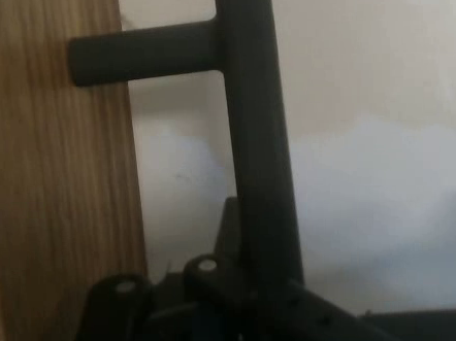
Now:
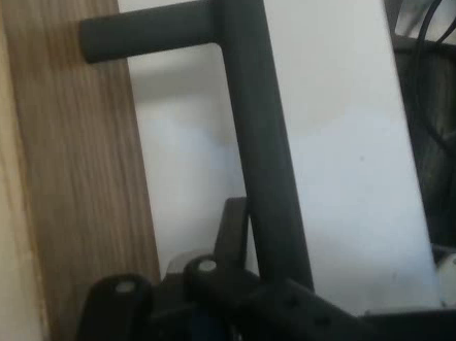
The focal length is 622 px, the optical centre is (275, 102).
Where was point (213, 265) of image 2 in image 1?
on the gripper
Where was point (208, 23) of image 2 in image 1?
moved
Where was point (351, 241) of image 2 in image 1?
out of view
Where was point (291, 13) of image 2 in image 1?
out of view
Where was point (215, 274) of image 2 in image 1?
on the gripper
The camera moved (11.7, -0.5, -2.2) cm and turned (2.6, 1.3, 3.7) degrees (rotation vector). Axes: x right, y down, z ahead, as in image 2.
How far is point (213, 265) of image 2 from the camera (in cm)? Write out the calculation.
In image 1: it moves with the camera, so can't triangulate
Depth ≈ 13.0 cm
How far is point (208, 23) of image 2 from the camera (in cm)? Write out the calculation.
In image 1: it moved, so can't triangulate
Depth ≈ 17.2 cm
